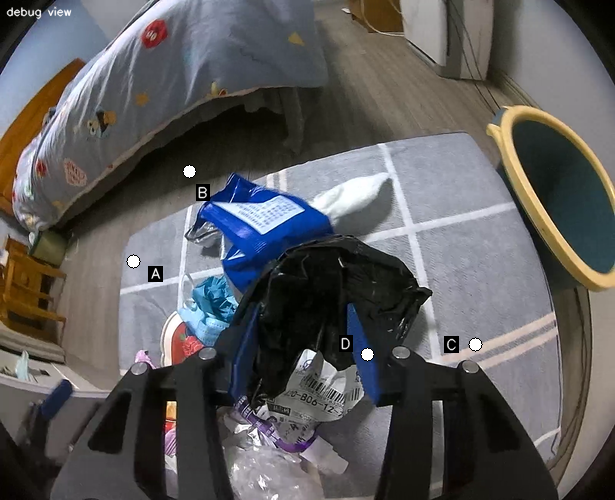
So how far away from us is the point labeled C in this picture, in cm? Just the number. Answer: 14.5
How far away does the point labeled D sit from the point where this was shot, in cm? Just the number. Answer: 7.7
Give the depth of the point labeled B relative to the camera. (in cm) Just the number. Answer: 69.2
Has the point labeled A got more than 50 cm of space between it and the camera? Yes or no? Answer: no
